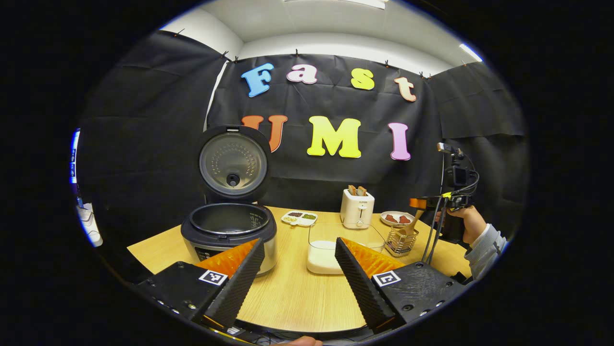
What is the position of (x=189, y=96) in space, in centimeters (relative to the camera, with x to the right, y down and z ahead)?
(-78.7, -59.1, 67.3)

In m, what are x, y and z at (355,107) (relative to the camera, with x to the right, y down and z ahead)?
(0.315, -0.487, 0.889)

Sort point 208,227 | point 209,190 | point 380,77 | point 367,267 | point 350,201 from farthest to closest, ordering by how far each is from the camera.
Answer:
point 380,77 > point 350,201 > point 209,190 > point 208,227 > point 367,267

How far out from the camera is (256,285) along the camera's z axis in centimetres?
23.9

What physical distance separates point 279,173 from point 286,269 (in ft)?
2.250

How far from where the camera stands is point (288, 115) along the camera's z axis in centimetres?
92.7

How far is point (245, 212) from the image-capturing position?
0.405 meters

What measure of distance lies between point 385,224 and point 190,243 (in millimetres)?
735

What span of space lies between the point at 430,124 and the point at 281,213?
1167mm

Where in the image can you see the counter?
(297, 292)

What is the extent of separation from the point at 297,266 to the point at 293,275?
0.045 meters

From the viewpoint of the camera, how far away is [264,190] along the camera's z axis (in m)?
0.438

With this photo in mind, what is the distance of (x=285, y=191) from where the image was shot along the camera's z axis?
37.05 inches

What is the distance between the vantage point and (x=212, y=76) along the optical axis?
0.783 metres

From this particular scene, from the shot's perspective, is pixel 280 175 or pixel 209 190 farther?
pixel 280 175

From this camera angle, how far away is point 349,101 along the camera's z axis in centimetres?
88.8

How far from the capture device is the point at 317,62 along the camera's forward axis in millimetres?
873

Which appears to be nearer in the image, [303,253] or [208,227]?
[208,227]
